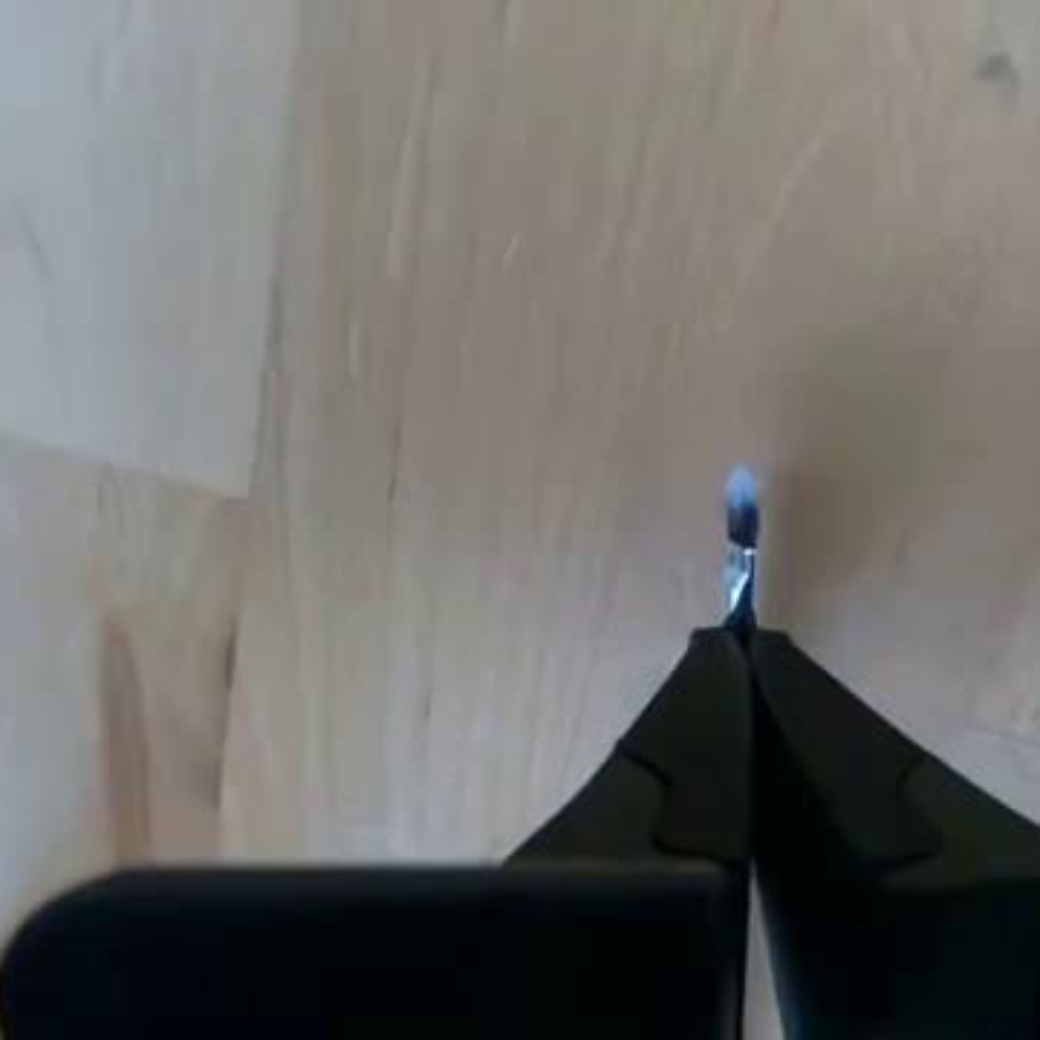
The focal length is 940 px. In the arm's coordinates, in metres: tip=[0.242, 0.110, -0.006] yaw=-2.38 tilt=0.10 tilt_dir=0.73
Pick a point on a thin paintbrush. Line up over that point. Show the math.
Thin paintbrush: at (741, 521)
Where the gripper would land: (750, 644)
Gap right in the image: about -0.002 m
Gap up in the image: about 0.017 m
Image right, in the arm's axes = (cos(yaw), sin(yaw)) = (cos(-2.38), sin(-2.38)) = (-0.724, -0.690)
Image up, in the arm's axes = (-sin(yaw), cos(yaw)) = (0.690, -0.724)
Move = gap right * image right + gap up * image up = -0.002 * (-0.724, -0.690) + 0.017 * (0.690, -0.724) = (0.013, -0.011) m
Target = tip + move = (0.242, 0.110) + (0.013, -0.011) = (0.255, 0.099) m
Distance to move = sqrt(0.013^2 + (-0.011)^2) = 0.017 m
Already lined up (within 0.02 m)? 0.017 < 0.02, so yes
